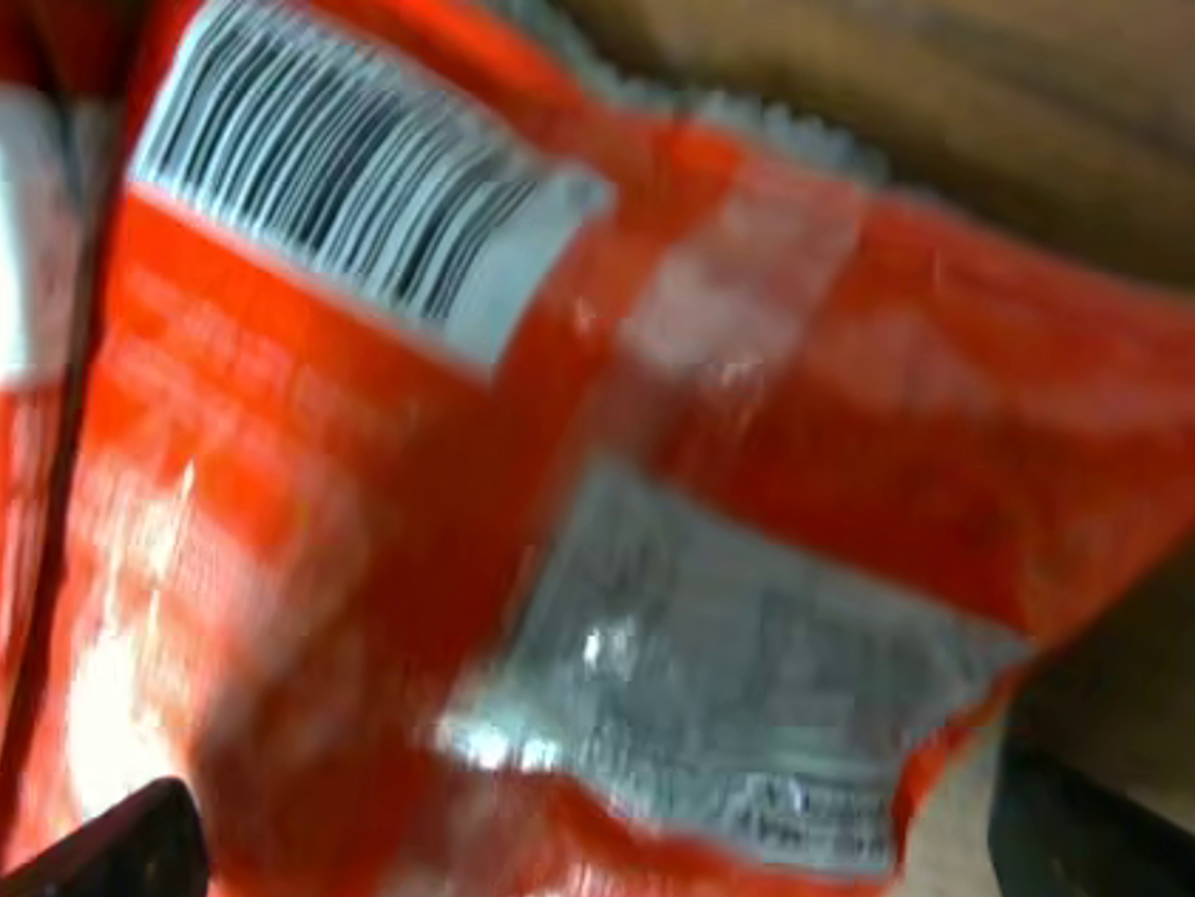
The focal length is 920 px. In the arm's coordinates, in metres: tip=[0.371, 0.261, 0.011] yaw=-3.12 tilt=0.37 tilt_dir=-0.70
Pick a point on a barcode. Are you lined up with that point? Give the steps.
Barcode: at (356, 185)
Going straight down, the gripper lands at: (571, 845)
Error right in the image: about -0.016 m
Error up in the image: about 0.064 m
Image right, in the arm's axes = (cos(yaw), sin(yaw)) = (cos(-3.12), sin(-3.12)) = (-1.000, -0.022)
Image up, in the arm's axes = (-sin(yaw), cos(yaw)) = (0.022, -1.000)
Move = error right * image right + error up * image up = -0.016 * (-1.000, -0.022) + 0.064 * (0.022, -1.000) = (0.017, -0.064) m
Target = tip + move = (0.371, 0.261) + (0.017, -0.064) = (0.388, 0.197) m
Distance to move = sqrt(0.017^2 + (-0.064)^2) = 0.066 m
Lined up (within 0.02 m)? 0.066 >= 0.02, so no
